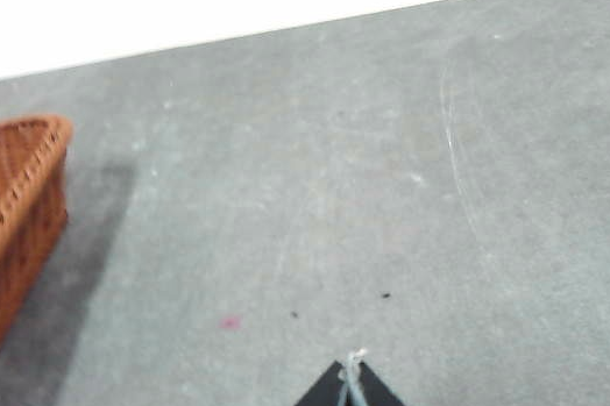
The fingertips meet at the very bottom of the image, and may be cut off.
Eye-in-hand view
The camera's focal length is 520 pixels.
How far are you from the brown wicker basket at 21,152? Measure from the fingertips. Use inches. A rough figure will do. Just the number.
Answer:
14
